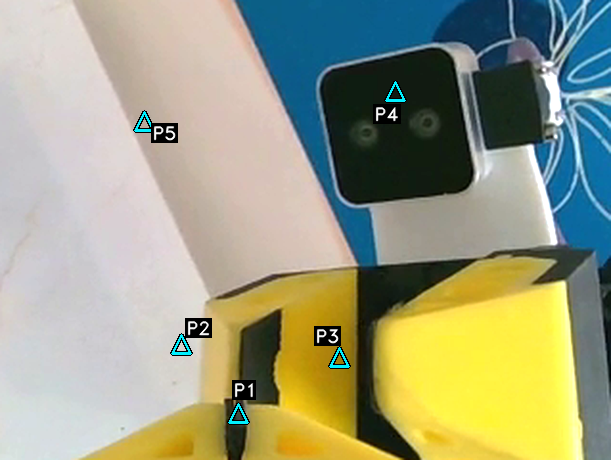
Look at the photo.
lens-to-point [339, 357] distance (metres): 0.180
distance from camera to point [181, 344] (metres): 0.609
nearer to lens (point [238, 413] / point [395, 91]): point [238, 413]
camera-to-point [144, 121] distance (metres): 0.723
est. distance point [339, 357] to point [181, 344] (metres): 0.447
